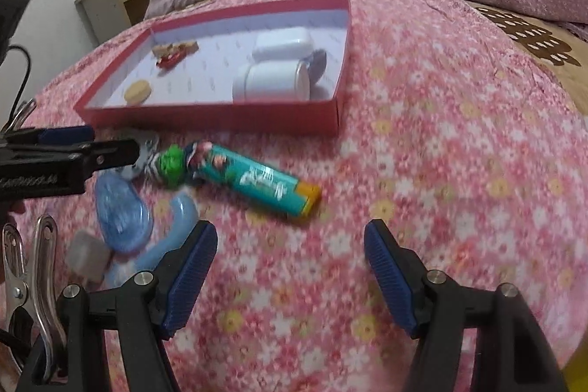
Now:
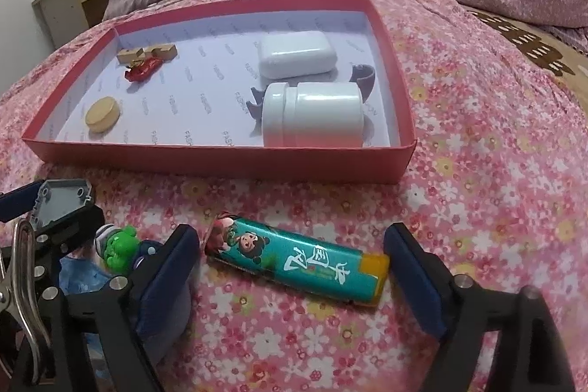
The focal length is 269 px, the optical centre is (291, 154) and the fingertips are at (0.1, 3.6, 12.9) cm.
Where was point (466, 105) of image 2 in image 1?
[411, 78]
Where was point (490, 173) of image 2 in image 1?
[419, 130]
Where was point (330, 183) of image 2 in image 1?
[284, 134]
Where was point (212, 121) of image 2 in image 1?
[214, 95]
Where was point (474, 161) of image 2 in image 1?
[409, 122]
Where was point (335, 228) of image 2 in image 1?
[280, 163]
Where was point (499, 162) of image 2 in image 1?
[428, 121]
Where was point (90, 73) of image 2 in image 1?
[130, 63]
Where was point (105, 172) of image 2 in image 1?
[134, 130]
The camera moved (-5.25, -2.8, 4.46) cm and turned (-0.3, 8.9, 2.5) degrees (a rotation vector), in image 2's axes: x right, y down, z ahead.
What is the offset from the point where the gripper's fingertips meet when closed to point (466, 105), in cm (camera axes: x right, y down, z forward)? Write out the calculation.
In image 1: (411, 78)
Lens distortion: too large to triangulate
Depth by eye ~ 13.7 cm
Right of the camera ~ 10.7 cm
Down from the camera ~ -2.9 cm
From the fingertips = (right, down, depth) - fingertips = (10.7, -2.9, 13.7) - (0.1, 3.6, 12.9) = (10.6, -6.5, 0.8) cm
Between the fingers? no
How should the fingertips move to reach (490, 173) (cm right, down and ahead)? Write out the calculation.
In image 1: (419, 130)
Lens distortion: too large to triangulate
Depth by eye ~ 11.3 cm
Right of the camera ~ 10.5 cm
Down from the camera ~ 1.0 cm
From the fingertips = (right, down, depth) - fingertips = (10.5, 1.0, 11.3) - (0.1, 3.6, 12.9) = (10.4, -2.6, -1.6) cm
Between the fingers? no
